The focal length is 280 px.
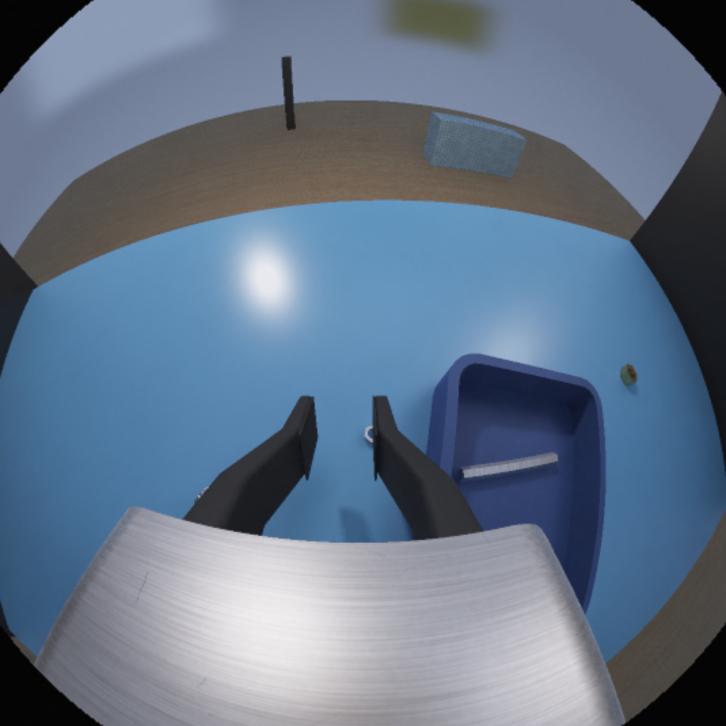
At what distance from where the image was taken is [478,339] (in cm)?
20.3

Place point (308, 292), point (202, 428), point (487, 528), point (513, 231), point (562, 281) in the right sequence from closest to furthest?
point (487, 528), point (202, 428), point (308, 292), point (562, 281), point (513, 231)

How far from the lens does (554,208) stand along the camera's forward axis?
64.19 inches

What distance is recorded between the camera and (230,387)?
6.92 inches

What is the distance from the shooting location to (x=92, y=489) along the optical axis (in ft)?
0.423

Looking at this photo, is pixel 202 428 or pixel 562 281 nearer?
pixel 202 428

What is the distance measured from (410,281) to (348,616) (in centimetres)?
22.5

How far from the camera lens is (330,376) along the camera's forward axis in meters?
0.184

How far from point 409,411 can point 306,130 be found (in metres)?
2.894

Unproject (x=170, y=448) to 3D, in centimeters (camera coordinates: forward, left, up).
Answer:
(15.3, 13.2, -5.9)

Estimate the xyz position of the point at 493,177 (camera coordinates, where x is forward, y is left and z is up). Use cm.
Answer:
(171.6, -104.4, 148.1)

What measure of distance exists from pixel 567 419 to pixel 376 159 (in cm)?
213.3

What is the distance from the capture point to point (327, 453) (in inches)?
6.37

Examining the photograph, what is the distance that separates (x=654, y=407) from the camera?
0.184 meters

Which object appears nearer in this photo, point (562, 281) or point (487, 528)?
point (487, 528)

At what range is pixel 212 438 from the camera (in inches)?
6.28

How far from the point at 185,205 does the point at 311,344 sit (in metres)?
1.926
